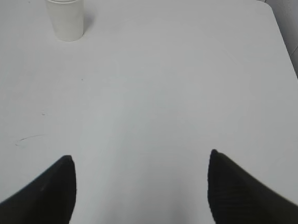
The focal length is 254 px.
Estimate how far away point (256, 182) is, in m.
0.092
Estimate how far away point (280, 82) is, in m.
0.474
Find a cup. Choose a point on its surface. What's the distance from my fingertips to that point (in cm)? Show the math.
Where the fingertips would meet: at (142, 168), depth ≈ 12.1 cm
Cup: at (66, 19), depth ≈ 43.7 cm
Forward = object depth - fingertip depth = 43.7 - 12.1 = 31.6 cm
Right of the fingertips ≈ -13.2 cm
Down from the fingertips ≈ -18.9 cm
Distance = √(forward² + right² + down²) = √(31.6² + (-13.2)² + (-18.9)²) = 39.1 cm
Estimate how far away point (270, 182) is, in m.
0.350
